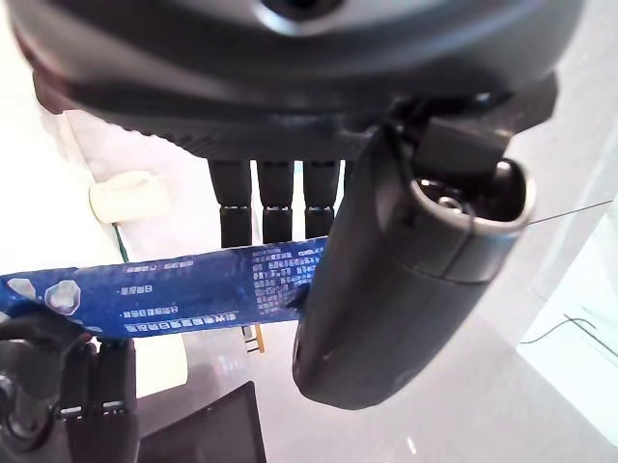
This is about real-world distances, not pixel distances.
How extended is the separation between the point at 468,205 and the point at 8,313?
17.6cm

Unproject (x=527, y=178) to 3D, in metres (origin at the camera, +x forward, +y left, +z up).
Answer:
(0.048, -0.036, 0.011)

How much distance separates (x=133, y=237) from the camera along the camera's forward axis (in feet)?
2.119

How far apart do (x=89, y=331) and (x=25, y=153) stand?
0.441 m

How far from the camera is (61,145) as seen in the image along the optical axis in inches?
18.78

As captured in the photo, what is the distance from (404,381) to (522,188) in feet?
0.171

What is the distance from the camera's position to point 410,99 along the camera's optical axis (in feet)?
0.147

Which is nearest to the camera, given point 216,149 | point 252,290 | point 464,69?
point 464,69

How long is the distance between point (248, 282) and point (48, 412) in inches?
2.91

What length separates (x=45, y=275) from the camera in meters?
0.119

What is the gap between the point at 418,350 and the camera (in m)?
0.064

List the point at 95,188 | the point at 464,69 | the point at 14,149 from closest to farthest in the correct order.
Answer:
the point at 464,69 < the point at 14,149 < the point at 95,188

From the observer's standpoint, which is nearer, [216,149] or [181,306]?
[216,149]

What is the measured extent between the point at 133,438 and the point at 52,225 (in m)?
0.429

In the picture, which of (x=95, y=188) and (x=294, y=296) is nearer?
(x=294, y=296)

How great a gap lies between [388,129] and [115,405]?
6.90 inches

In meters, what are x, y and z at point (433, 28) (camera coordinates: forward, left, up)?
(0.037, -0.016, 0.027)

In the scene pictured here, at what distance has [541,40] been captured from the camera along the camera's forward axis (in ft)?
0.123

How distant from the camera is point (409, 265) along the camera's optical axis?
2.02 inches

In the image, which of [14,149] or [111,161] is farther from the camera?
[111,161]

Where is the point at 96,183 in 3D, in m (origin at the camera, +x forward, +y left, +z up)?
(0.559, 0.409, 0.114)

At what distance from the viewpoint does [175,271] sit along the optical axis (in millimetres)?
114

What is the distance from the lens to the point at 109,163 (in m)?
0.557
